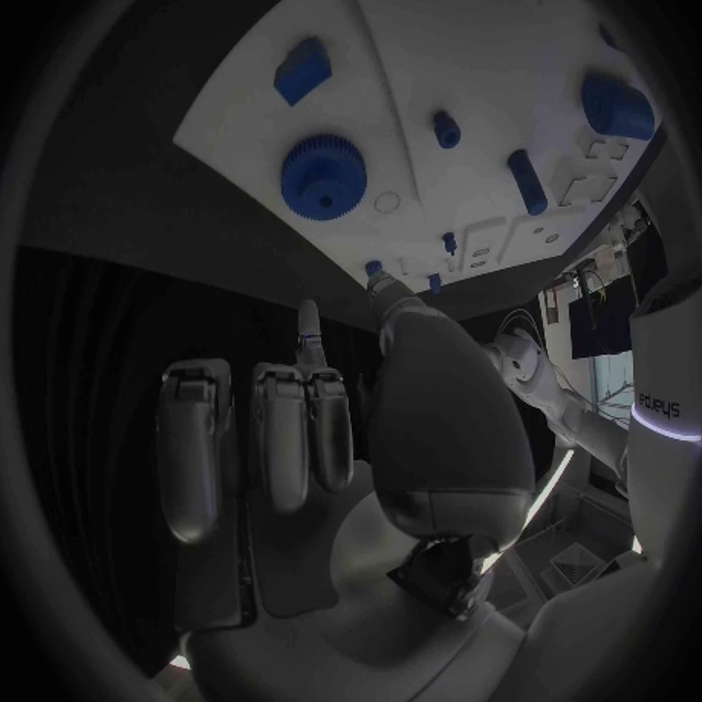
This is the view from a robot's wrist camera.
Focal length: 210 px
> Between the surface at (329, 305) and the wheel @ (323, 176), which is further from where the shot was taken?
The surface at (329, 305).
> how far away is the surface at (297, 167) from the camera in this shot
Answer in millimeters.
105 mm.
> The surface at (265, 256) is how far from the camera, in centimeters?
21.3 cm.
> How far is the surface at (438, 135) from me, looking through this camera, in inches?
3.1 in.
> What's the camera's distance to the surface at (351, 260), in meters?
0.245 m.
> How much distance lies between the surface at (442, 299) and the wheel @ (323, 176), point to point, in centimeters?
41.6 cm.
